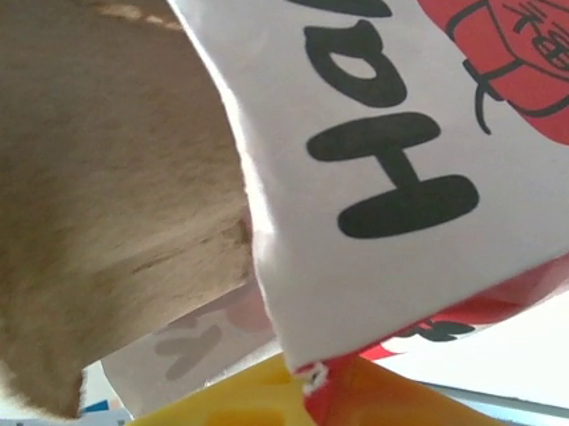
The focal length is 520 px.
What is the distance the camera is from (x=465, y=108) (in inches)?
2.86

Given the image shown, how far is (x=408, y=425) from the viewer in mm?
71

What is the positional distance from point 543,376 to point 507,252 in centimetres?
30.8

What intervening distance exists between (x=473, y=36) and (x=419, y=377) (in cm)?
38.3

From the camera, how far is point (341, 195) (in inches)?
2.43

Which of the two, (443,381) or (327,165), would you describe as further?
(443,381)

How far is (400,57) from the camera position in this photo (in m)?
0.07

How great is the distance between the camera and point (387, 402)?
0.237 ft

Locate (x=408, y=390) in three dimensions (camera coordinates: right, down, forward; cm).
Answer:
(1.8, 2.6, 7.5)

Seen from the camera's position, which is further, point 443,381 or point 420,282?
point 443,381

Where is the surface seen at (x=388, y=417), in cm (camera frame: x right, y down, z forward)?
(1.4, 2.8, 7.1)

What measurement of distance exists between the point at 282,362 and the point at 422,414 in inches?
0.95

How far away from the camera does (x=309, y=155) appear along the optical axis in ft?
0.20

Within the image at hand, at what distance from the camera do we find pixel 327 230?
0.06 meters

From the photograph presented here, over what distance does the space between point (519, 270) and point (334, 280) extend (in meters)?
0.02

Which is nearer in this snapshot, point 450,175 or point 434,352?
point 450,175

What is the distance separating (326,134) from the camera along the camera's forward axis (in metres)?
0.06

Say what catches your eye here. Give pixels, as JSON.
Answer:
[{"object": "red-and-white paper bag", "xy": [463, 71]}]
